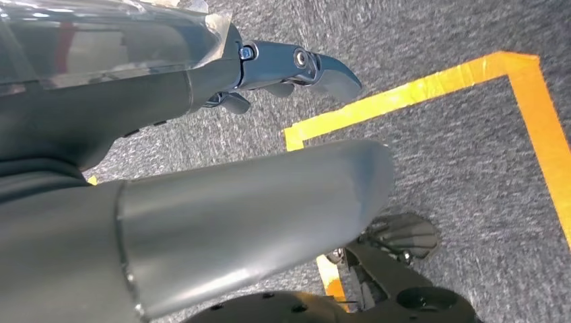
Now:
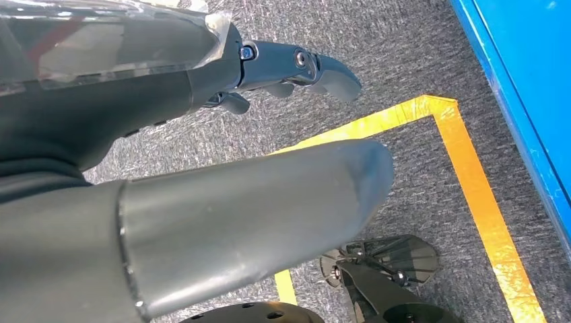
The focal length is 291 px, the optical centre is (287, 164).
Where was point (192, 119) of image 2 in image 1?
hidden
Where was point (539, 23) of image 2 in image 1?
out of view
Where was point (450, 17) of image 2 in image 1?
out of view
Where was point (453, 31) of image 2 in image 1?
out of view
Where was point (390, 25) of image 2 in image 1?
out of view
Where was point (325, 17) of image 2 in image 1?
out of view
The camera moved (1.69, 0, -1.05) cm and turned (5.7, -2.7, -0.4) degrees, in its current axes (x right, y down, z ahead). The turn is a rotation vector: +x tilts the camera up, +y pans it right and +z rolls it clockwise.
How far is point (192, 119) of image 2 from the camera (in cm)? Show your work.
Same point in image 1: hidden, so can't triangulate
Depth by eye ≈ 41.5 cm
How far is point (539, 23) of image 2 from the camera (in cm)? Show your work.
Same point in image 1: out of view, so can't triangulate
Depth by eye ≈ 16.0 cm
